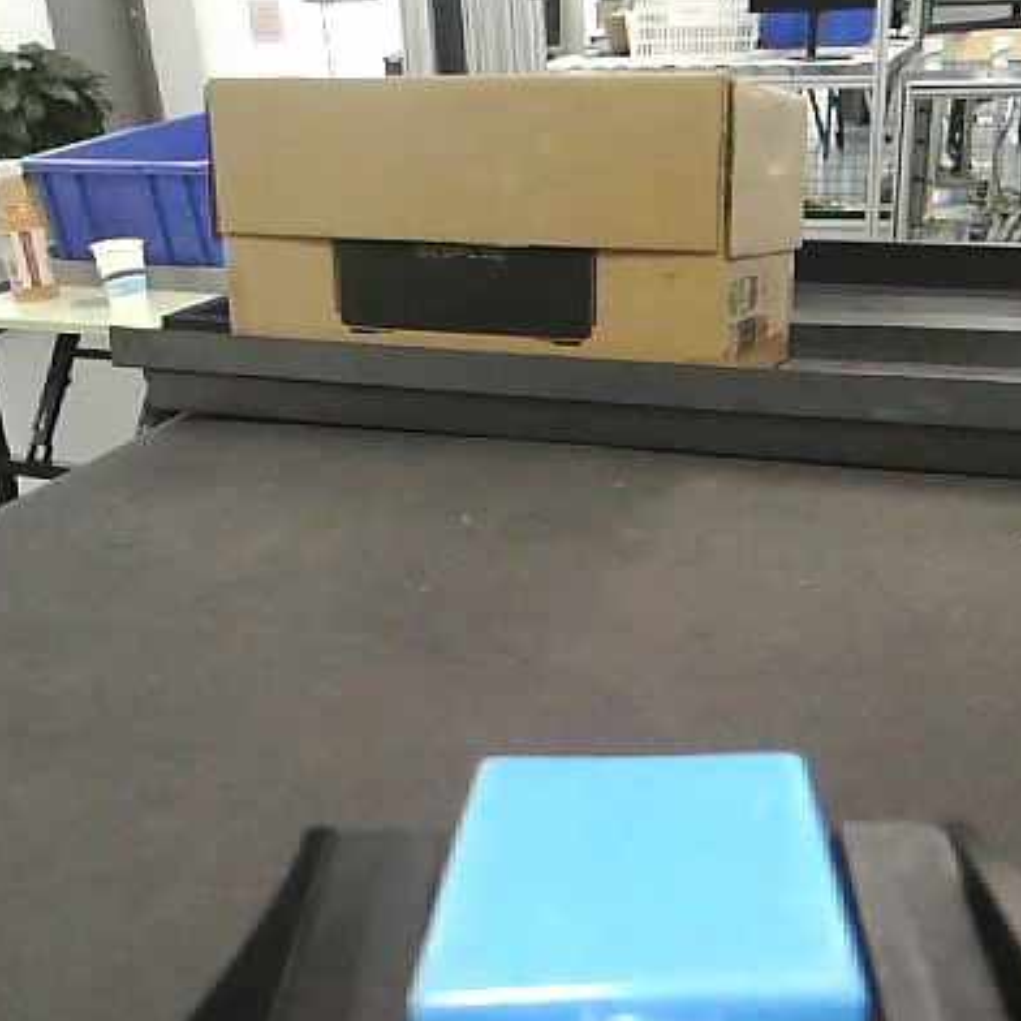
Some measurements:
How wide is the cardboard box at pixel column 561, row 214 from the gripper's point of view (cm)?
21.1 cm
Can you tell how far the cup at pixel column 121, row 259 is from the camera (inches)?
68.2 in
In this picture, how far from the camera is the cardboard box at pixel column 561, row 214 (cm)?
102.6 cm
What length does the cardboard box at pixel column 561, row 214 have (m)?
0.504 m
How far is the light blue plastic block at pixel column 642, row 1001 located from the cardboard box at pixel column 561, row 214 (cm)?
99.2 cm
